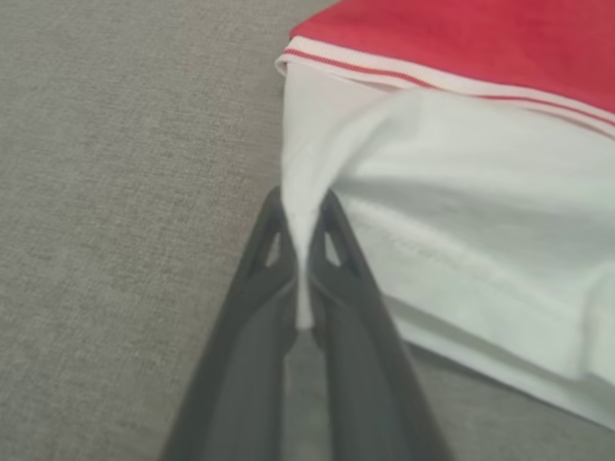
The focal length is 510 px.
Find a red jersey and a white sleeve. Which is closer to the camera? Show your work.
Red jersey: at (581, 7), depth ≈ 17.1 cm
White sleeve: at (509, 235), depth ≈ 12.1 cm
Compare the depths: 12.1 < 17.1
Closer: white sleeve
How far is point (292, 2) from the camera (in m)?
0.227
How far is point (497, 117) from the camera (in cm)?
13.4
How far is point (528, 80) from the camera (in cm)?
15.9
